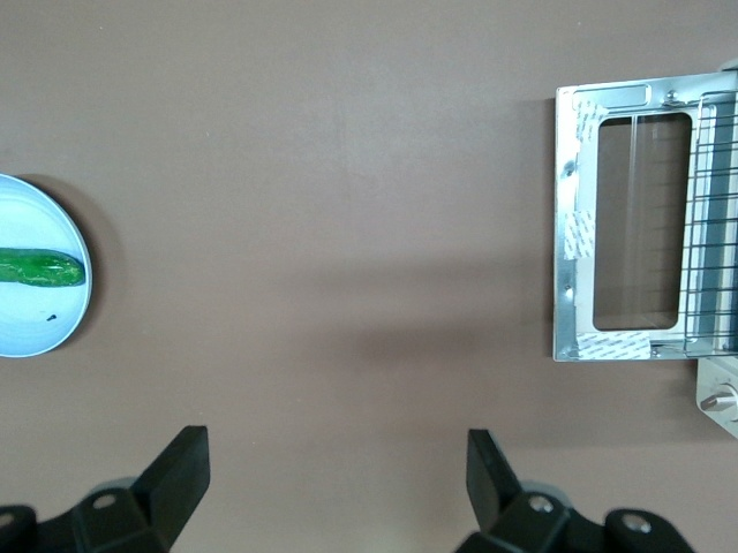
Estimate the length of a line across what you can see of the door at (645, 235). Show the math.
True span ≈ 28.9 cm
Endpoints: (645, 80), (645, 360)
Span in pixels = 360 - 80 = 280 px
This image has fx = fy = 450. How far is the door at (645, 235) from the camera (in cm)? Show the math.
Distance from the camera = focal length * true span / span in pixels = 450 * 28.9 / 280 = 46.4 cm
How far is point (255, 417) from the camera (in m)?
0.573
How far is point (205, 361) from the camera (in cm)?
56.2
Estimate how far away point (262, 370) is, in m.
0.559
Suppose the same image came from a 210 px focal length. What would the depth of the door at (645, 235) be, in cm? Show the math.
Distance from the camera = focal length * true span / span in pixels = 210 * 28.9 / 280 = 21.7 cm
